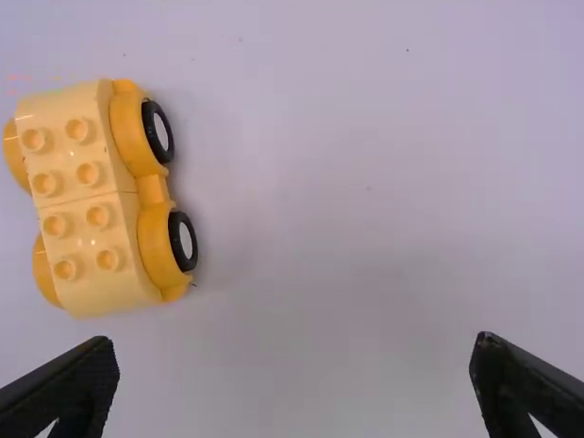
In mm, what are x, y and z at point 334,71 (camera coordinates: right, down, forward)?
(20, -69, 172)

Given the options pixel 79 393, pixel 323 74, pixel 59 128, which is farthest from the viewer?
pixel 323 74

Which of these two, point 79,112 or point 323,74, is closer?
point 79,112

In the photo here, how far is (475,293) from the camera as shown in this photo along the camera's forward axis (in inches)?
7.00

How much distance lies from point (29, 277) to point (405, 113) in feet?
0.639

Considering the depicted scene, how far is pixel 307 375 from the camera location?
17.8 cm

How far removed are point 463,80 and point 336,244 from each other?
0.320ft

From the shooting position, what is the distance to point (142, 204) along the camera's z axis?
15.0 centimetres

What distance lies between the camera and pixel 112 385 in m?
0.094

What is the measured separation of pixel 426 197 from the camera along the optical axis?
0.575 feet

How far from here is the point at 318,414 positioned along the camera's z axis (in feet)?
0.589

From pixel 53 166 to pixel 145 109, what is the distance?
40mm

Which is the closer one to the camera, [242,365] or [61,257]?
[61,257]

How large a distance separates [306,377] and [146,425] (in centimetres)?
8.2

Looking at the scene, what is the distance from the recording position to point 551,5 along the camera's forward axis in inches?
6.78

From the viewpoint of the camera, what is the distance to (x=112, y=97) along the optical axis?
0.475 feet

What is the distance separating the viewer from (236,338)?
177mm

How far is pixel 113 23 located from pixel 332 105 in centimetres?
10.9

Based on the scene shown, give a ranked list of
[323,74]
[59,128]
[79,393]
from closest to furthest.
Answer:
[79,393] < [59,128] < [323,74]

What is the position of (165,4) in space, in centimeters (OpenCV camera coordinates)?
(-5.9, -9.9, 17.0)

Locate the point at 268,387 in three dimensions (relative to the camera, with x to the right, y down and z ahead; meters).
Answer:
(-0.011, 0.082, 0.179)

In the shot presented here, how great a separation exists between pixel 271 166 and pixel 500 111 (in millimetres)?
111

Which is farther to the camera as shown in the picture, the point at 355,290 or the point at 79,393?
the point at 355,290
